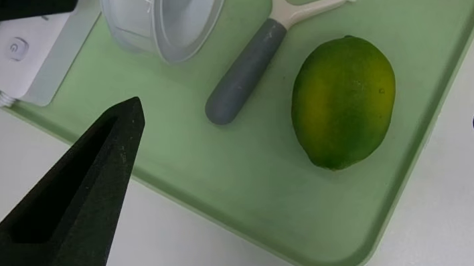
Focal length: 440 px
Prompt: To pick up the green fruit, how wide is it across? [m]
Response: That'd be about 0.061 meters.

Prompt: How do the green tray and the green fruit compare, which is closer to the camera?
Response: The green fruit.

Prompt: Can you tell how far the white power strip is from the camera? [m]
Response: I'd estimate 0.321 meters.

Prompt: How far are the green fruit at (342, 106) and the white power strip at (35, 45) from each other? [m]
Response: It comes to 0.232 meters.

